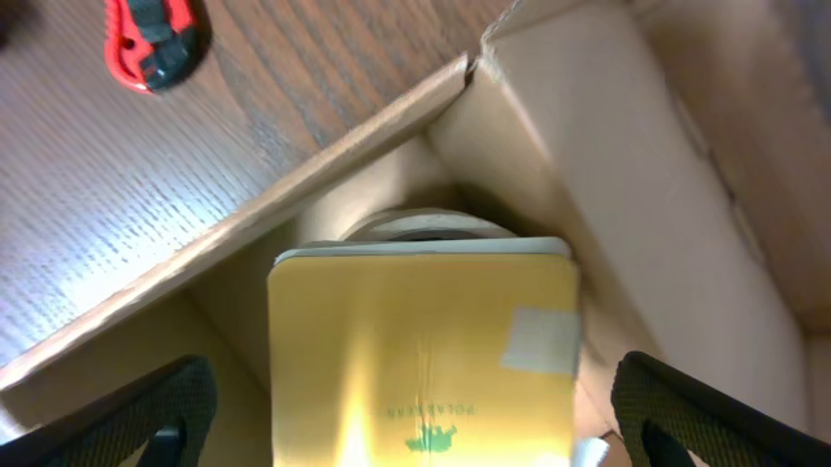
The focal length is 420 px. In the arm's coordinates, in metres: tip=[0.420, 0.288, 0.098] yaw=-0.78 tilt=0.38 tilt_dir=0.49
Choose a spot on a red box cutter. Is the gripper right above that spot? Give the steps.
Red box cutter: at (151, 25)
Where the gripper would land: (405, 366)
Error right in the image ≈ -0.094 m
Error up in the image ≈ 0.111 m
Image right, in the arm's axes = (cos(yaw), sin(yaw)) = (cos(-0.78), sin(-0.78)) = (0.711, -0.703)
Image up, in the arm's axes = (-sin(yaw), cos(yaw)) = (0.703, 0.711)
Move = error right × image right + error up × image up = -0.094 × (0.711, -0.703) + 0.111 × (0.703, 0.711) = (0.011, 0.145) m
Target = tip + move = (0.420, 0.288) + (0.011, 0.145) = (0.431, 0.433) m
Distance to move = √(0.011² + 0.145²) = 0.145 m
Lined up (within 0.02 m)? 0.145 ≥ 0.02, so no
